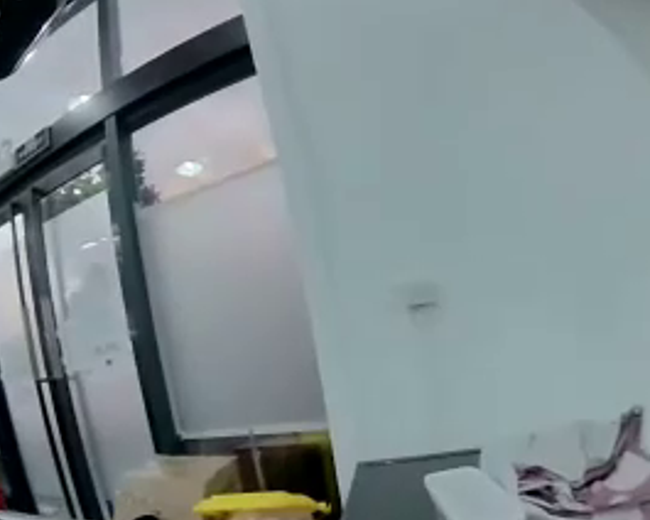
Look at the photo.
Input: Give the depth of the white tub at (481,518) relative to the camera. Use metres. Digits only.
Output: 0.33
Input: Taking 3 m as the threshold, is the spot at pixel (143,337) beyond it from the camera? Answer yes or no.
Output: no
Input: I need the actual distance from the spot at pixel (60,214) to the white tub at (481,518), not the on-screen one. Use metres. Digits only.
Output: 2.42
Input: If I drew a straight line from the spot at pixel (410,231) to the spot at pixel (535,486), how long would it be (metres)? Digits only.
Output: 0.89
Input: does the spot at pixel (410,317) exceed 0.8 m in distance from the camera
Answer yes or no.
Output: yes
Input: What is the true 3D distance from the spot at pixel (143,337) to the spot at pixel (268,288) (metres)? Digits only.
Output: 0.69
Input: Which one is deeper in the image, the spot at pixel (535,486) or the spot at pixel (423,334)?
Output: spot at pixel (423,334)
